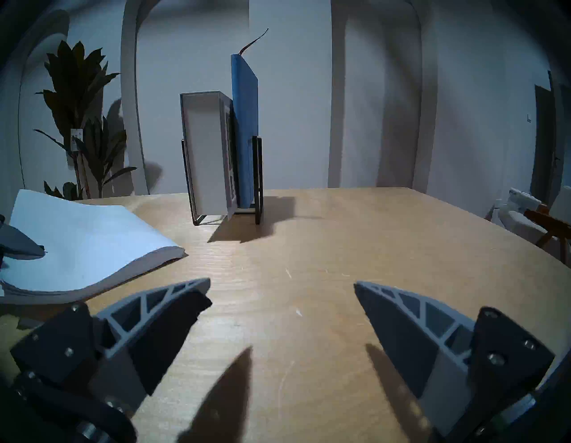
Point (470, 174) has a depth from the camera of 154 centimeters.
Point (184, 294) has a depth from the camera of 9 centimeters.
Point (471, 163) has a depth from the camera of 150 centimeters.
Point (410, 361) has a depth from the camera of 7 centimeters.
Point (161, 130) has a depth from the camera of 141 centimeters.
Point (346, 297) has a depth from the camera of 19 centimeters.
